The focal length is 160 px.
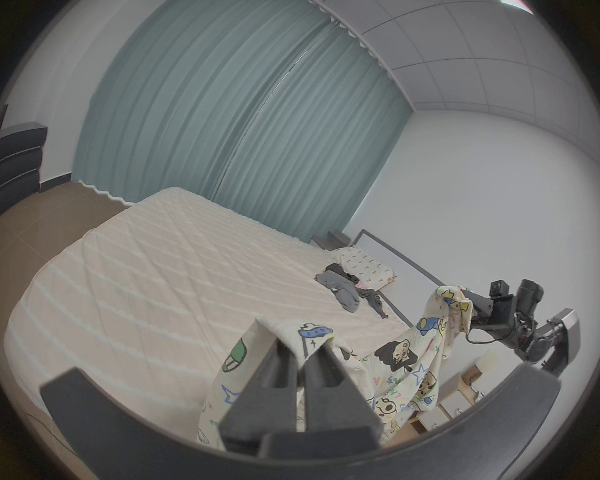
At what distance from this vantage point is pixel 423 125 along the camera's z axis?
1.565 meters

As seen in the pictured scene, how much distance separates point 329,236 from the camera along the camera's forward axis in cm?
220.1

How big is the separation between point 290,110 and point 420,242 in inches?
69.57

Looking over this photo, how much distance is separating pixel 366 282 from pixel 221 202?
1535mm

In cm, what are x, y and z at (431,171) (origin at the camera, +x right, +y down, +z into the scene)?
(146.5, -74.4, 139.0)

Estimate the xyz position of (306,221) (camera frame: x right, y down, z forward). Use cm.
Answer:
(9.0, -21.6, 195.2)

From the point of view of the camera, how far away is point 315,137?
1.517m

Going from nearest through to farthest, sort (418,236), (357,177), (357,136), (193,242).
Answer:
(193,242) < (418,236) < (357,136) < (357,177)

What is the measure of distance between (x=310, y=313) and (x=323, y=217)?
1.519 m

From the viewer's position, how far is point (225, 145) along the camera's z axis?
124.4cm

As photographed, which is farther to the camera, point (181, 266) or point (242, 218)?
point (242, 218)

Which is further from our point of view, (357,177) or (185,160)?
(357,177)

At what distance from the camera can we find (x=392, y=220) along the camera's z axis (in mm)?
1659

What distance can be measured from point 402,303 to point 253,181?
1.802 metres

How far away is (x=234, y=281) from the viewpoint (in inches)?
23.02

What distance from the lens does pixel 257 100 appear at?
115.0 cm

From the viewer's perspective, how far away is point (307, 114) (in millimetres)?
1367

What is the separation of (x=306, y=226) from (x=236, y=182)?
965 mm

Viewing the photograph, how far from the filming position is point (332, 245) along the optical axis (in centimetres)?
209.3

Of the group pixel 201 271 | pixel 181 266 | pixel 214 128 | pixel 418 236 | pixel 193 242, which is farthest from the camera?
pixel 418 236

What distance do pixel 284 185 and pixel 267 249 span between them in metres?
0.889

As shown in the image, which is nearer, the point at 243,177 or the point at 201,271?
the point at 201,271

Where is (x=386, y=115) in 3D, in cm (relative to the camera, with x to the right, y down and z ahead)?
(116.5, -164.2, 164.9)
